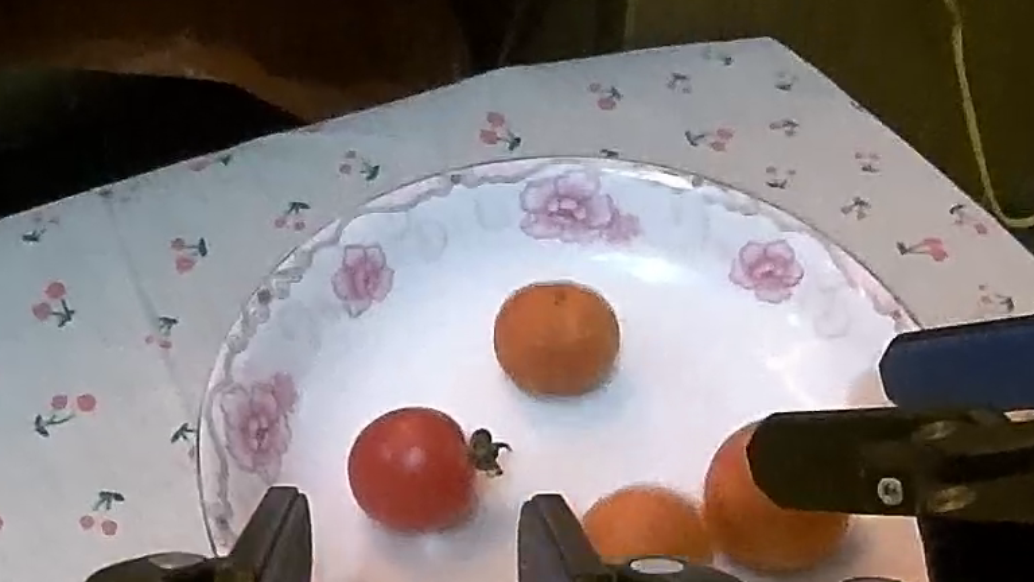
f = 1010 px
For the red tomato, the width is 1.2 inches.
Comparing how far the white flower-rimmed plate at pixel (741, 315) and the red tomato are from the camera, the nearer is the red tomato.
Judging by eye, the orange at pixel (762, 535) is 8.2 inches from the camera.
